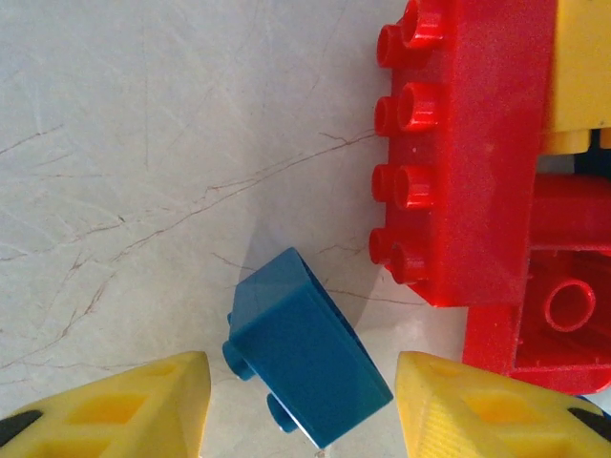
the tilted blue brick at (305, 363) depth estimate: 7.2 cm
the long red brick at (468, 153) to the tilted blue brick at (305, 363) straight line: 5.1 cm
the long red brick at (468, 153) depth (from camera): 7.0 cm
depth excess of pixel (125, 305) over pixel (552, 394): 3.1 cm
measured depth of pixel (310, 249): 10.1 cm
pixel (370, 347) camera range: 10.9 cm
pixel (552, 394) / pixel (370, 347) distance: 4.9 cm
